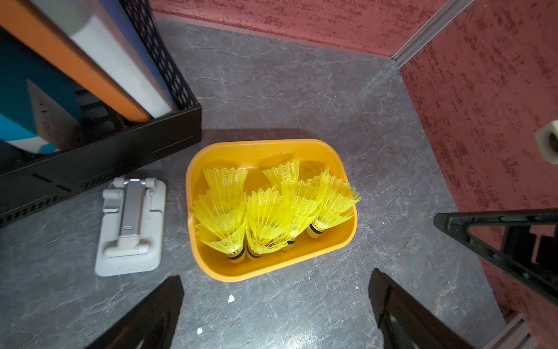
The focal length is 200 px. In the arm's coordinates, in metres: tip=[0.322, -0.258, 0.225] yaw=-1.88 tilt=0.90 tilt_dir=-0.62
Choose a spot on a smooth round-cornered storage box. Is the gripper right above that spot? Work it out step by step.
Smooth round-cornered storage box: at (256, 272)
Going straight down, the gripper lands at: (227, 266)
Offset right in the picture ≈ 0.032 m
Offset up in the picture ≈ -0.005 m
Picture right, in the arm's axes = (cos(yaw), sin(yaw)) = (cos(-1.88), sin(-1.88)) = (-0.304, -0.953)
Picture up, in the arm's axes = (-sin(yaw), cos(yaw)) = (0.953, -0.304)
Move = offset right × picture right + offset up × picture up = 0.032 × (-0.304, -0.953) + (-0.005) × (0.953, -0.304) = (-0.014, -0.029) m
Goal = tip + move = (0.322, -0.258) + (-0.014, -0.029) = (0.308, -0.287) m
Distance to move = √((-0.014)² + (-0.029)²) = 0.032 m
Lined up (within 0.02 m)? 0.032 ≥ 0.02, so no
